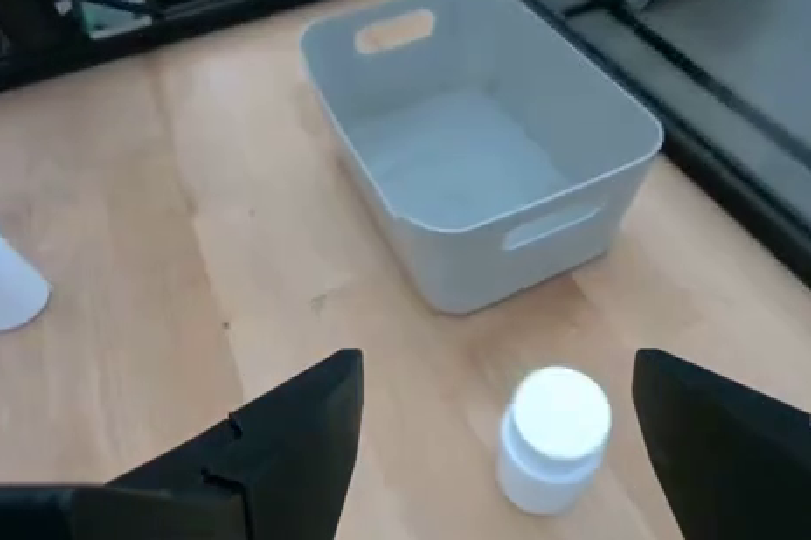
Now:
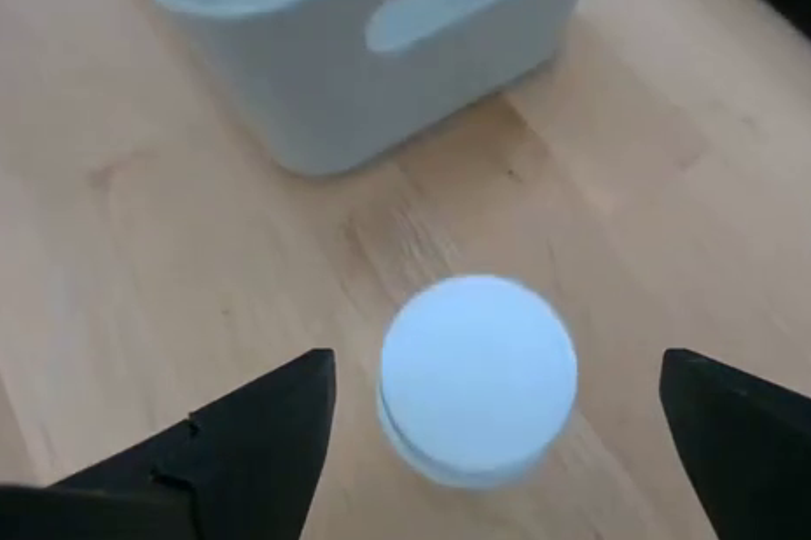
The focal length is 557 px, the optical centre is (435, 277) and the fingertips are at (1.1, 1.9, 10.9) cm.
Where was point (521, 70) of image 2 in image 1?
[583, 260]
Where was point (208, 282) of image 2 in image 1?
[382, 372]
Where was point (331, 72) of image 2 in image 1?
[479, 258]
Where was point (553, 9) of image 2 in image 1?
[607, 226]
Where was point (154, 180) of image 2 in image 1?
[350, 307]
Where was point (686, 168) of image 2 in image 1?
[688, 327]
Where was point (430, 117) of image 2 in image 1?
[525, 284]
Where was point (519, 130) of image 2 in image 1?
[579, 296]
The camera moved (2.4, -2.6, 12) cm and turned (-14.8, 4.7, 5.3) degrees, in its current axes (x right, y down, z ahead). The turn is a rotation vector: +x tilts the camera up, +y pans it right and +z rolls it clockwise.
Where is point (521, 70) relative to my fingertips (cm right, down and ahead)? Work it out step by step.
Same point in image 1: (583, 260)
Lens distortion: small
Without the rotation = (583, 260) rotated by (14.8, -4.7, -5.3) degrees = (531, 101)
Shift in y = 101 - 70 = 31 px
Pixels from centre = 101 - 277 = -176 px
Depth = (focal length * move down - pixels from centre * move ahead) / shift = (557 * (-2.6) - (-176) * 12) / 31 = (-1448.2 - (-2112)) / 31 = 663.8 / 31 = 21.4 cm
Right of the camera = (x - centre x) * depth / focal length = (521 - 435) * 21.4 / 557 = 3.3 cm
Down from the camera = (y - centre y) * depth / focal length = (70 - 277) * 21.4 / 557 = -8.0 cm
From the fingertips = (right, down, depth) - fingertips = (3.3, -8.0, 21.4) - (1.1, 1.9, 10.9) = (2.2, -9.9, 10.5) cm
Between the fingers? no
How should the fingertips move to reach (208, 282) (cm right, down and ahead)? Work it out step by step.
Same point in image 1: (382, 372)
Lens distortion: small
Without the rotation = (382, 372) rotated by (14.8, -4.7, -5.3) degrees = (338, 234)
Shift in x = 338 - 208 = 130 px
Pixels from centre = 338 - 435 = -97 px
Depth = (focal length * move right - pixels from centre * move ahead) / shift = (557 * 2.4 - (-97) * 12) / 130 = (1336.8 - (-1164)) / 130 = 2500.8 / 130 = 19.2 cm
Right of the camera = (x - centre x) * depth / focal length = (208 - 435) * 19.2 / 557 = -7.8 cm
Down from the camera = (y - centre y) * depth / focal length = (282 - 277) * 19.2 / 557 = 0.2 cm
From the fingertips = (right, down, depth) - fingertips = (-7.8, 0.2, 19.2) - (1.1, 1.9, 10.9) = (-8.9, -1.7, 8.3) cm
Between the fingers? no
